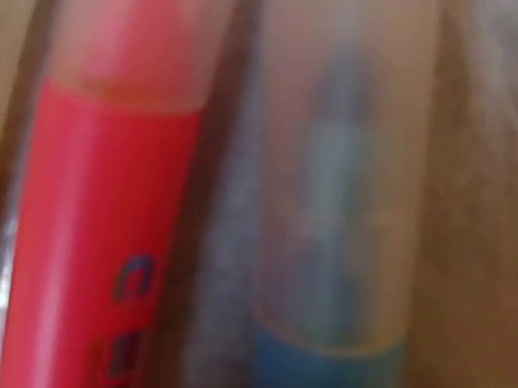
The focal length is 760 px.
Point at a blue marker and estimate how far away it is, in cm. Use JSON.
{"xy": [352, 7], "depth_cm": 6.4}
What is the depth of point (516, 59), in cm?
7.2
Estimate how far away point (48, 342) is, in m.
0.068
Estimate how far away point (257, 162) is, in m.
0.075
